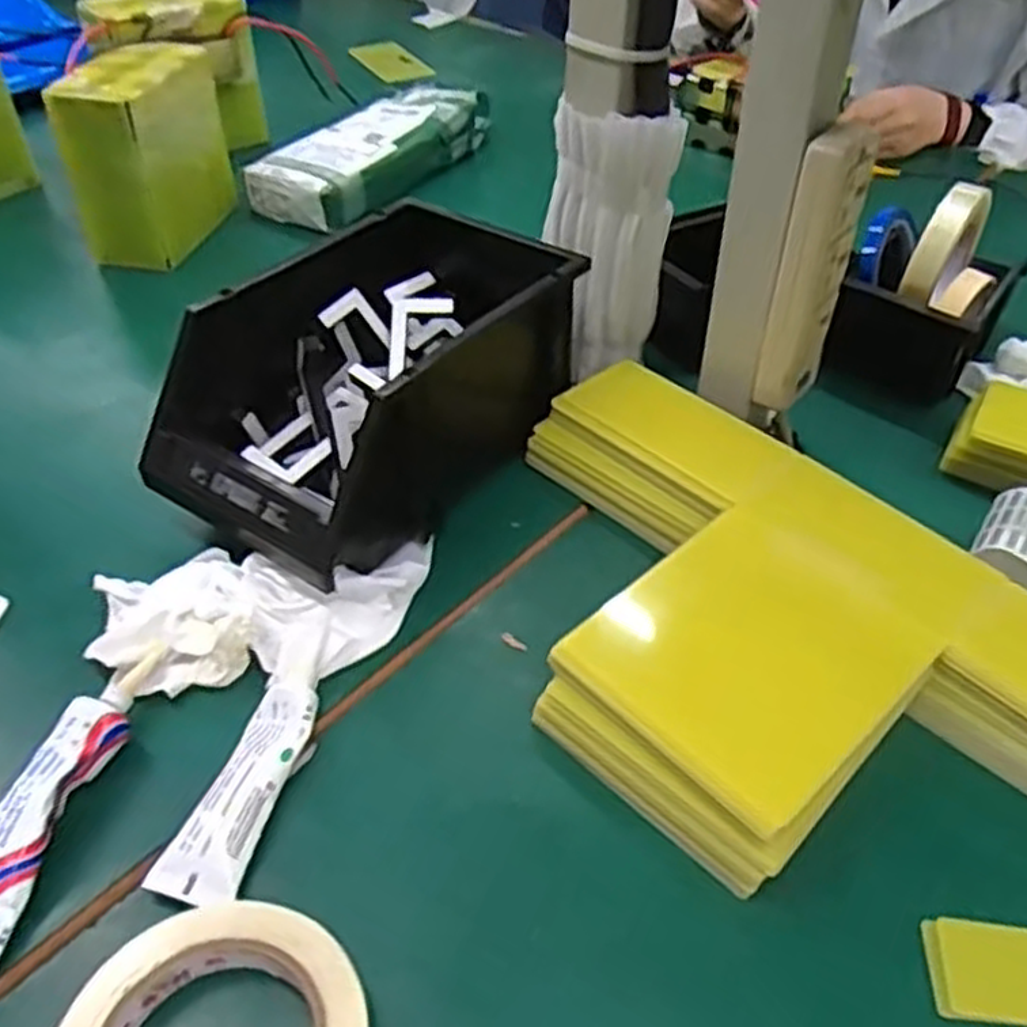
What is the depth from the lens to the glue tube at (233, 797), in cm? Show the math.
Edges: (314, 689), (177, 901)
Actual size parallel to the image plane ≈ 11.9 cm
Size in pixels = √((314 − 177)² + (901 − 689)²) = 252 px
Focal length ≈ 940 px
Distance from the camera = focal length × actual size / size in pixels = 940 × 11.9 / 252 = 44.4 cm
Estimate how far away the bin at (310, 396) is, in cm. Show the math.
Edges: (457, 215), (258, 553)
Actual size parallel to the image plane ≈ 25.0 cm
Size in pixels = √((457 − 258)² + (553 − 215)²) = 392 px
Distance from the camera = focal length × actual size / size in pixels = 940 × 25.0 / 392 = 59.9 cm
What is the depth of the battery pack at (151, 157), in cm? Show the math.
Edges: (109, 50), (175, 268)
Actual size parallel to the image plane ≈ 19.9 cm
Size in pixels = √((175 − 109)² + (268 − 50)²) = 228 px
Distance from the camera = focal length × actual size / size in pixels = 940 × 19.9 / 228 = 82.0 cm
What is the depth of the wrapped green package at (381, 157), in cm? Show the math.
Edges: (255, 213), (488, 100)
Actual size parallel to the image plane ≈ 26.5 cm
Size in pixels = √((488 − 255)² + (213 − 100)²) = 259 px
Distance from the camera = focal length × actual size / size in pixels = 940 × 26.5 / 259 = 96.2 cm
